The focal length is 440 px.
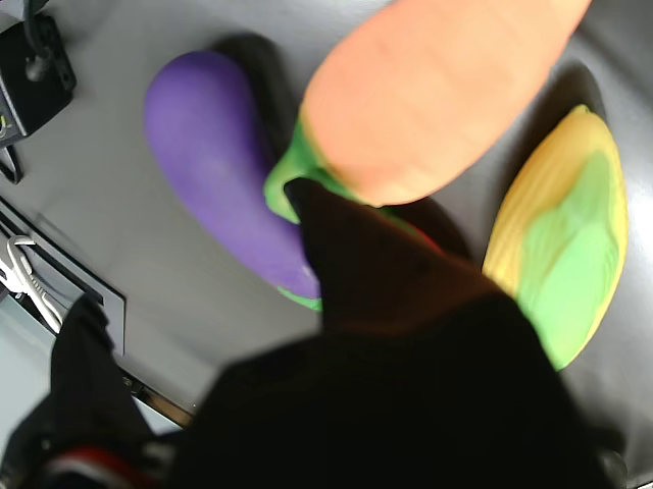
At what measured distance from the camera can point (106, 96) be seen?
193 millimetres

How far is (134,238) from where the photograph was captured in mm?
273

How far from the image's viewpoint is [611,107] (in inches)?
4.28

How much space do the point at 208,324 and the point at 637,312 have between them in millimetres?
279

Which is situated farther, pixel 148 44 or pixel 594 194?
pixel 148 44

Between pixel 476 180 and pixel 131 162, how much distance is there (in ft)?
0.578

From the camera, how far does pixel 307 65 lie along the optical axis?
14.9 cm

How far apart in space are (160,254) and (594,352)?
265mm

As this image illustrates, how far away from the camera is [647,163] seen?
0.113m

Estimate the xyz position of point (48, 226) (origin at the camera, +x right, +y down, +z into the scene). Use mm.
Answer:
(-226, -18, 315)

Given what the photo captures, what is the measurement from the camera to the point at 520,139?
0.438 ft

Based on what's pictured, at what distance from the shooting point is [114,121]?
0.669 ft

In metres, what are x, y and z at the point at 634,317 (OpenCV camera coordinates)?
(0.150, 0.033, 0.158)

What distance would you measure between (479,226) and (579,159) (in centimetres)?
6.7

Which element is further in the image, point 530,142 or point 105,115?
point 105,115

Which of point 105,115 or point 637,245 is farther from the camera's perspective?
point 105,115

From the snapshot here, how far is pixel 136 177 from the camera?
0.750ft
